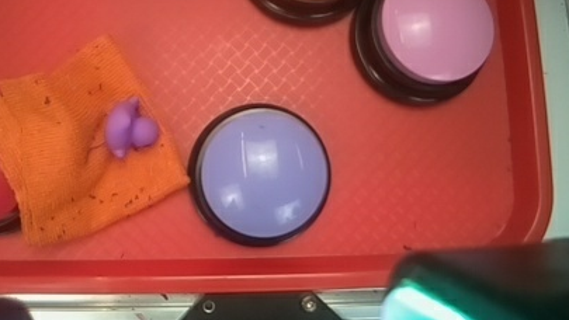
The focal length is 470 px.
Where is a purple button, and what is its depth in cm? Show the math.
Location: (260, 171)
Opposite edges: (196, 206), (322, 143)
Size in the image = sqrt((322 - 196)**2 + (206 - 143)**2) = 141 px
Physical size ~ 8.0 cm
Distance from the camera = focal length * physical size / size in the image = 470 * 8.0 / 141 = 26.7 cm
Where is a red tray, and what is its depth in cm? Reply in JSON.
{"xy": [217, 0], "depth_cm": 29.8}
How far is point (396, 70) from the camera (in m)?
0.27
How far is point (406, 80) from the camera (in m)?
0.28
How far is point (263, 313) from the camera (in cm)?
26.7
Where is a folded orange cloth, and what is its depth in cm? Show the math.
Location: (73, 145)
Opposite edges: (45, 73), (115, 222)
Size in the image = sqrt((115 - 45)**2 + (222 - 73)**2) = 165 px
Physical size ~ 9.5 cm
Distance from the camera = focal length * physical size / size in the image = 470 * 9.5 / 165 = 27.1 cm
